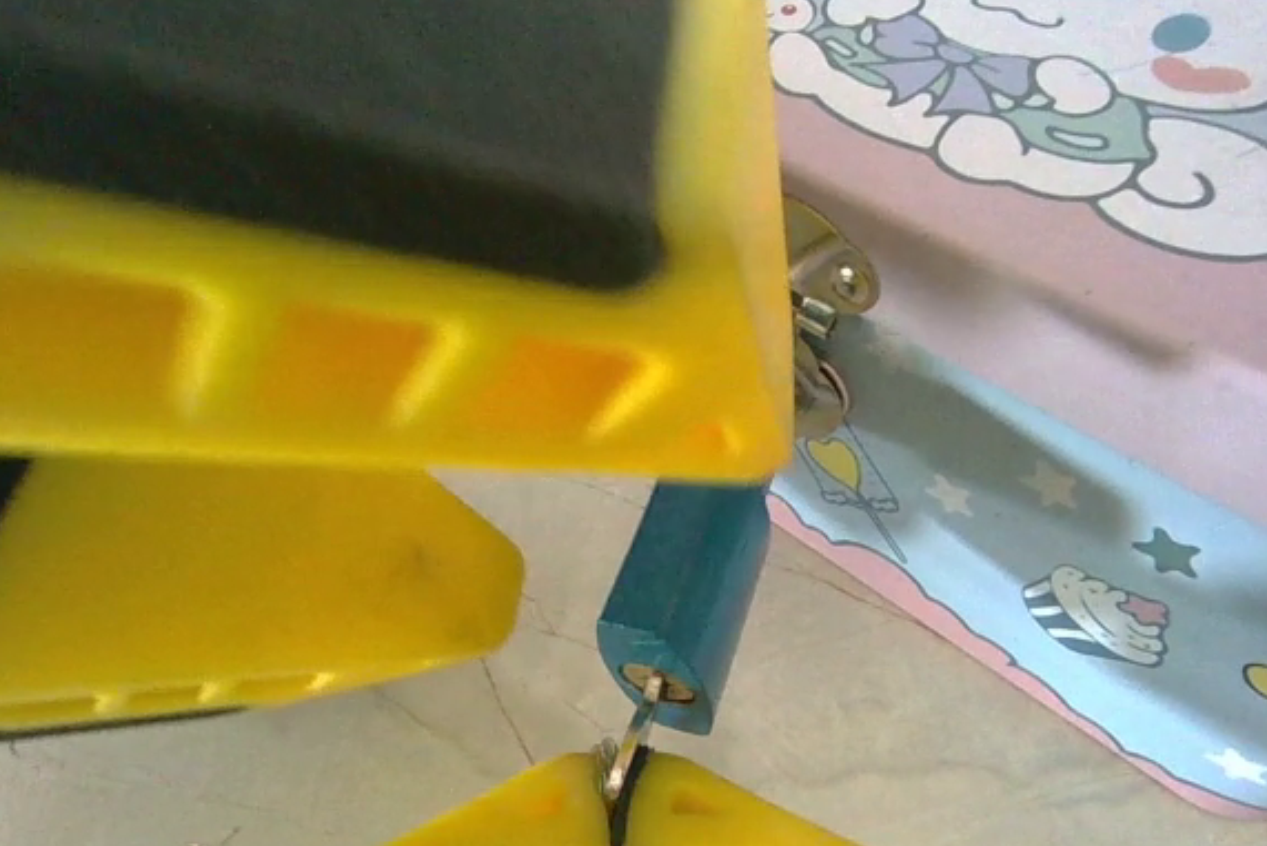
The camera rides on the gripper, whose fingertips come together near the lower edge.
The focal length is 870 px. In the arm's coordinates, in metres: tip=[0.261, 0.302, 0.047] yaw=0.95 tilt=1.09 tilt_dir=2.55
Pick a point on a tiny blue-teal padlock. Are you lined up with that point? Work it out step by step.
Tiny blue-teal padlock: pixel (675, 609)
Going straight down, the gripper lands at: (618, 809)
Error right in the picture ≈ 0.007 m
Error up in the picture ≈ 0.012 m
Picture right, in the arm's axes = (cos(yaw), sin(yaw)) = (cos(0.95), sin(0.95)) = (0.582, 0.813)
Picture up, in the arm's axes = (-sin(yaw), cos(yaw)) = (-0.813, 0.582)
Move = error right × picture right + error up × picture up = 0.007 × (0.582, 0.813) + 0.012 × (-0.813, 0.582) = (-0.006, 0.013) m
Goal = tip + move = (0.261, 0.302) + (-0.006, 0.013) = (0.255, 0.315) m
Length of the move = √((-0.006)² + 0.013²) = 0.014 m
Lined up (within 0.02 m)? 0.014 < 0.02, so yes
